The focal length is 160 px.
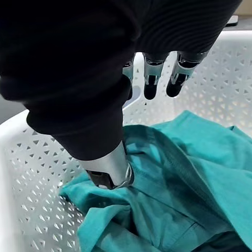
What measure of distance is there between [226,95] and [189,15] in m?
0.195

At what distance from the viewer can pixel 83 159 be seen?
0.068 metres

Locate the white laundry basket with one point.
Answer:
(19, 173)

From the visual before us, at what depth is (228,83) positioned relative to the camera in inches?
8.37

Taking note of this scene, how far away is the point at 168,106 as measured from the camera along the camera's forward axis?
11.17 inches

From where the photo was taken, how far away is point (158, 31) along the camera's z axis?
0.230ft

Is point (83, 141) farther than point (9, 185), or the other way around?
point (9, 185)

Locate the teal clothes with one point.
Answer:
(197, 178)

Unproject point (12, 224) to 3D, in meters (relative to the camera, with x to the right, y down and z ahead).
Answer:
(-0.069, 0.059, 0.093)

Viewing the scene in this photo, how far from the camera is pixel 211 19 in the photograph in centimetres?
6.4

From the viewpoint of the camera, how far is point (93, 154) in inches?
2.63

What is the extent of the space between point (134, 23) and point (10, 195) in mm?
130

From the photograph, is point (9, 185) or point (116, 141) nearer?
point (116, 141)

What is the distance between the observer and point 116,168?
0.255 feet

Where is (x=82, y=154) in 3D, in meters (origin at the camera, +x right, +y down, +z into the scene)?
(-0.018, 0.012, 0.066)

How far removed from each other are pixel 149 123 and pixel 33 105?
22.7 centimetres

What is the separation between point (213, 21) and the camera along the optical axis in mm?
64

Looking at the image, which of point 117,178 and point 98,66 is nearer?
point 98,66

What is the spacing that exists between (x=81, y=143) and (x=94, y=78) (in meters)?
0.025
